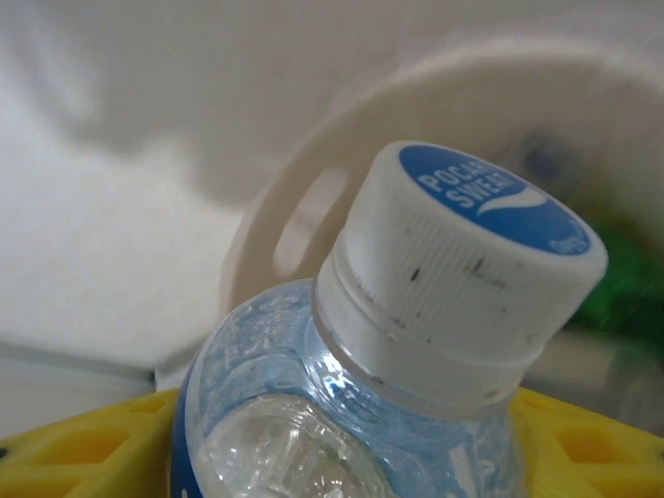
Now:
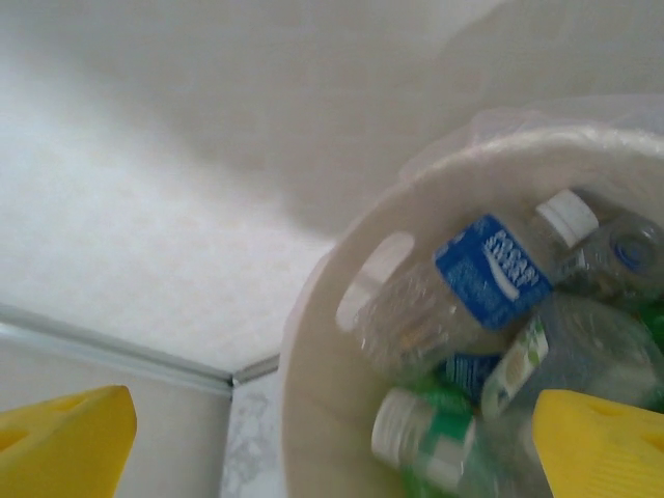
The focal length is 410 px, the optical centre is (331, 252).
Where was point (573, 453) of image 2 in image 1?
on the gripper
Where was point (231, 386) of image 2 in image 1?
[154, 383]
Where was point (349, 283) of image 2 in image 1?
[285, 222]
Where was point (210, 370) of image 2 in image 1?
[125, 367]
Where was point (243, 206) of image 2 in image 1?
[160, 166]
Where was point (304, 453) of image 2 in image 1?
hidden
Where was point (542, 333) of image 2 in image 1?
hidden
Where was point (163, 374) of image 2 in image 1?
[70, 375]
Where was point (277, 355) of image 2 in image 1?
[201, 340]
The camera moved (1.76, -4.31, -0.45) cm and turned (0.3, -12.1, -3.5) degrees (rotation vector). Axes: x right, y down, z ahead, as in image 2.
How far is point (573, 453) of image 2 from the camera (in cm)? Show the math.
Same point in image 1: it moves with the camera, so can't triangulate
Depth by eye: about 8.0 cm
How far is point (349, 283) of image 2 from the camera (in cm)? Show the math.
Same point in image 1: (285, 222)
Lens distortion: small
Without the rotation = (285, 222) rotated by (-0.3, 12.1, 3.5) degrees = (374, 224)
Parallax in y = 224 - 283 = -59 px
Pixels from centre = 224 - 252 = -28 px
Depth = (focal length * move down - pixels from centre * move ahead) / parallax = (410 * (-4.31) - (-28) * (-0.45)) / (-59) = (-1767.1 - 12.6) / (-59) = -1779.7 / (-59) = 30.2 cm
